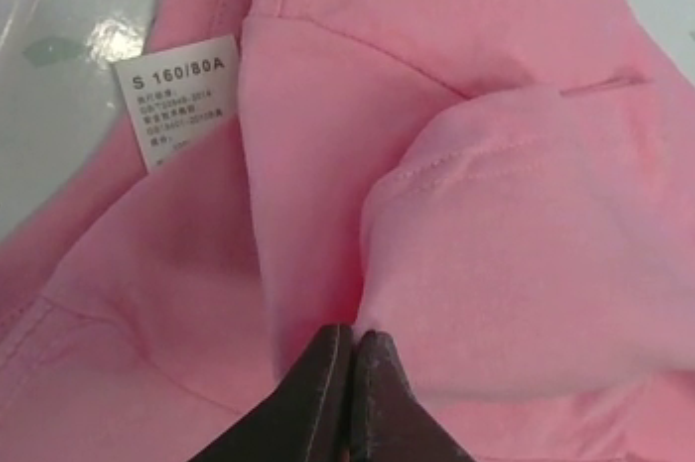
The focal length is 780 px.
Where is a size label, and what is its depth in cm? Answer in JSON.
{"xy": [179, 90], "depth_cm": 19.7}
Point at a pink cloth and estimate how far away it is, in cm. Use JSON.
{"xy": [467, 165], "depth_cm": 19.1}
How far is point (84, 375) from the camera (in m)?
0.18
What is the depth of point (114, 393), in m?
0.19
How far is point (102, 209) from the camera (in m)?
0.19
